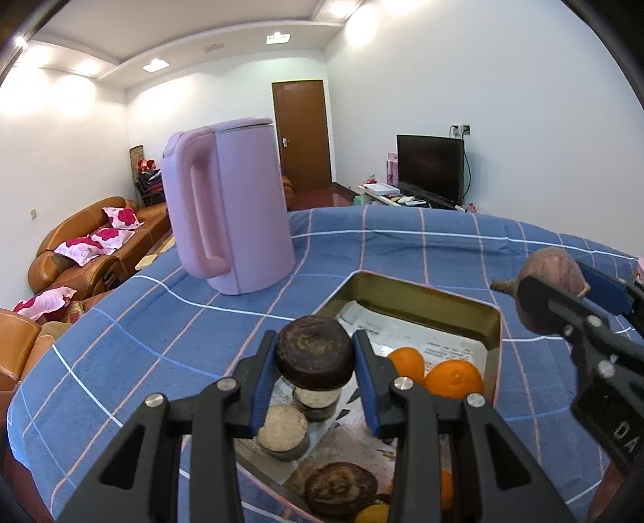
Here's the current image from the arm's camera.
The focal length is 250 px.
Range to the TV? I need it in mm.
Answer: 1491mm or so.
how wide would u say the dark brown round fruit at 314,355 is
I need it in mm.
Answer: 34mm wide.
How far is the tall pink kettle from me, looking through this camera? I need it in mm.
Answer: Its depth is about 237mm.
